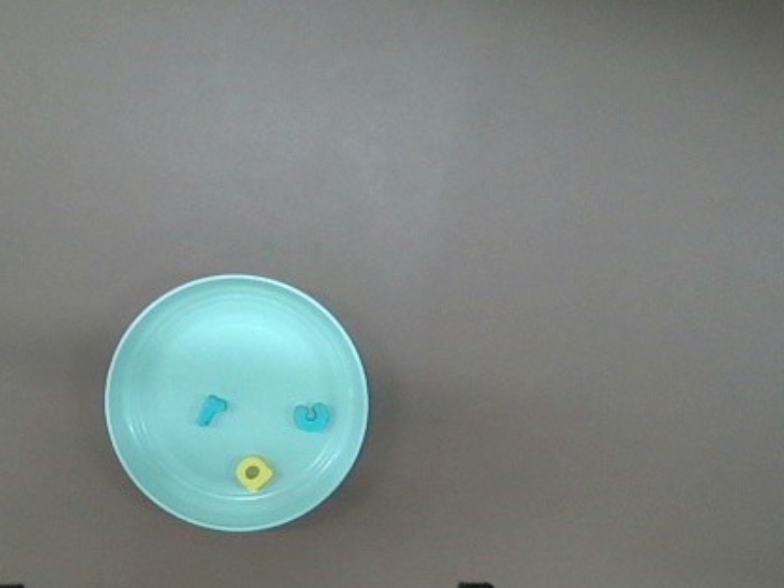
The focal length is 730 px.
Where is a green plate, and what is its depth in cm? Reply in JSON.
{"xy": [216, 367], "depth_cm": 56.3}
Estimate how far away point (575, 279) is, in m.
0.56
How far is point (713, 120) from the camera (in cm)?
54.3
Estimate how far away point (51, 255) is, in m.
0.56
